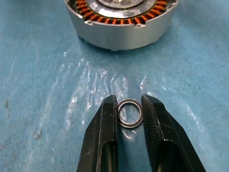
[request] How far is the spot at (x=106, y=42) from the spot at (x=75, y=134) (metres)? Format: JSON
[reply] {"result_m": 0.072}
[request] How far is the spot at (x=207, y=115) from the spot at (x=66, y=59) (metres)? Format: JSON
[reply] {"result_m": 0.119}
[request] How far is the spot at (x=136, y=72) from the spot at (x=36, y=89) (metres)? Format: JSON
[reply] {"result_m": 0.081}
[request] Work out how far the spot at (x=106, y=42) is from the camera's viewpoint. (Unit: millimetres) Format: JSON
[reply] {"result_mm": 110}
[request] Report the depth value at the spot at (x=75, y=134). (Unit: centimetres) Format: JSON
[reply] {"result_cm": 9.6}
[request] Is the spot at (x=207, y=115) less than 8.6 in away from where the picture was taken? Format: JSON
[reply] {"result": true}
